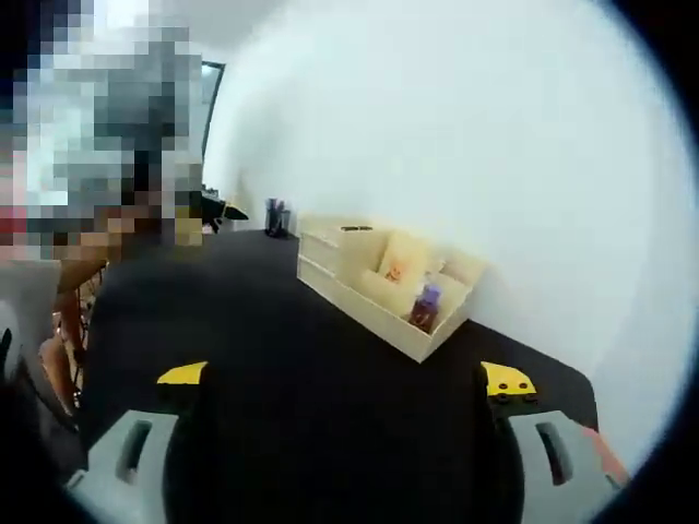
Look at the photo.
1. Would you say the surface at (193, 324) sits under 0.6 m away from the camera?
yes
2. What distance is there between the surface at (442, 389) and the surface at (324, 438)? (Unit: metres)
0.176 m
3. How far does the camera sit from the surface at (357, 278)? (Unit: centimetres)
47.1 cm
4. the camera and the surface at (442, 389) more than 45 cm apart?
no
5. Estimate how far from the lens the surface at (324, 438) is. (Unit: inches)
7.3 in
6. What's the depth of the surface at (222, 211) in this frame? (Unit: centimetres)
40.1 cm
